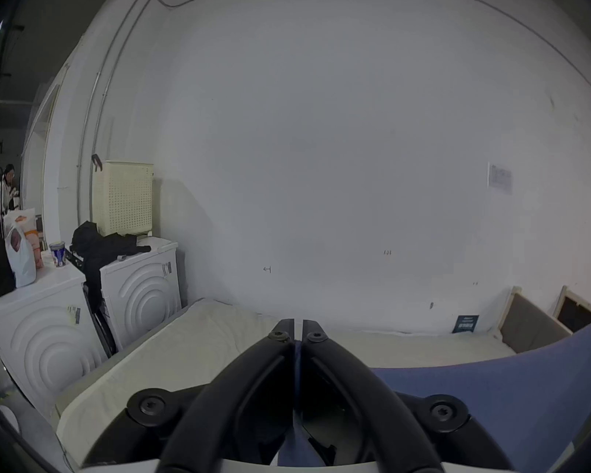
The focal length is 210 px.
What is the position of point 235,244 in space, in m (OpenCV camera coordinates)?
(-0.358, 0.049, 1.211)

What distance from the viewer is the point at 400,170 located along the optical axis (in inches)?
36.48

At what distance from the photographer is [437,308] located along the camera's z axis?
0.990 metres

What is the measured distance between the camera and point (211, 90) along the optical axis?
3.527ft

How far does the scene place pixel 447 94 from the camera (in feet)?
2.506

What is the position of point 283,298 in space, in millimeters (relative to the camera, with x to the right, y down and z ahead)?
(-72, 361, 1189)

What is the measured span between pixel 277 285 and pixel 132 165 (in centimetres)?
113.7

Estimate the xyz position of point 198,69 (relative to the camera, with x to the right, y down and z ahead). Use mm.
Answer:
(-701, -1171, 1064)

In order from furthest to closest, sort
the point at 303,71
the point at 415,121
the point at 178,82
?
the point at 178,82
the point at 303,71
the point at 415,121

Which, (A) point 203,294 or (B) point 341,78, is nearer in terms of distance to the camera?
(B) point 341,78

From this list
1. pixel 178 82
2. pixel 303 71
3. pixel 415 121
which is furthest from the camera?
pixel 178 82

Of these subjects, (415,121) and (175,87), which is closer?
(415,121)

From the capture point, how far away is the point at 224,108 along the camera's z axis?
107.8 cm

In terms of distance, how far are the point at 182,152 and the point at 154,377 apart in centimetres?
128.4

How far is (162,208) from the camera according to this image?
131.0cm

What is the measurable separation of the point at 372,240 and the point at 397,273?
9.17 inches

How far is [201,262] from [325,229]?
0.834m

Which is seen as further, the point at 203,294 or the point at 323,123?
the point at 203,294

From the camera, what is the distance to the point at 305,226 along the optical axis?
1.092m

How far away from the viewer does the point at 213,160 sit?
3.793ft

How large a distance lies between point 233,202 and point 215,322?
2.218ft

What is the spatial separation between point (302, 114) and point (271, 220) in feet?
1.958

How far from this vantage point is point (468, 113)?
29.68 inches
